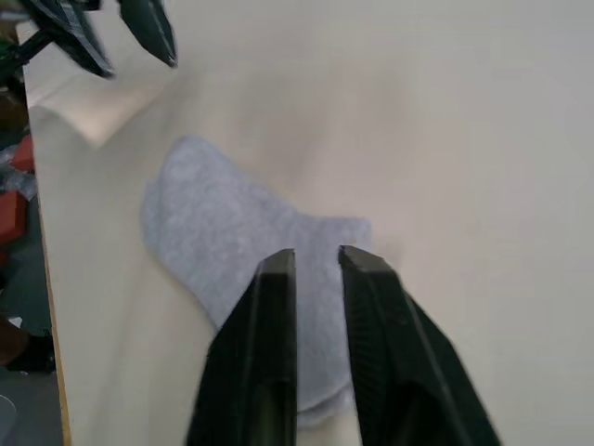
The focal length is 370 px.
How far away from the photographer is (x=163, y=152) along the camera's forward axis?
27.7 centimetres

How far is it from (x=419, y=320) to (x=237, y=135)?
0.230m

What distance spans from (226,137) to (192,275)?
0.377 ft

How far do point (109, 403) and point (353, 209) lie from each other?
15.7 cm

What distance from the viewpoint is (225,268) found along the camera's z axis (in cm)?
19.9

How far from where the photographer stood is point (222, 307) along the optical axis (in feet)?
0.611

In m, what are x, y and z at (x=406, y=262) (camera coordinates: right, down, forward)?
(0.053, 0.020, 0.172)

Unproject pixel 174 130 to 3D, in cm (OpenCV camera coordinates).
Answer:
(-9.9, -7.3, 29.1)

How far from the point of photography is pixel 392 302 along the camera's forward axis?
6.8 cm

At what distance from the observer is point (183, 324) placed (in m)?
0.186

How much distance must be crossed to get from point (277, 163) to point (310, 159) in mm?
23

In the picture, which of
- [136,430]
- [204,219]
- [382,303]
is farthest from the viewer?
[204,219]

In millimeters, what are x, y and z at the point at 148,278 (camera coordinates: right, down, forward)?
(-86, 34, 210)

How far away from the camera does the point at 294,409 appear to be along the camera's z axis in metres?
0.064

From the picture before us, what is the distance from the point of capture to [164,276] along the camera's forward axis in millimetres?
208

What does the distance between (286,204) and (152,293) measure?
0.092 metres

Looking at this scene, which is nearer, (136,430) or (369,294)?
(369,294)

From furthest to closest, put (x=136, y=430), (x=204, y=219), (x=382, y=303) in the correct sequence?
(x=204, y=219) → (x=136, y=430) → (x=382, y=303)

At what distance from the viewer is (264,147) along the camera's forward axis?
0.254 meters

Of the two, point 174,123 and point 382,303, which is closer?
point 382,303

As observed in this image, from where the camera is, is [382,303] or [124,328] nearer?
[382,303]

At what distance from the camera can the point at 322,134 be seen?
248mm
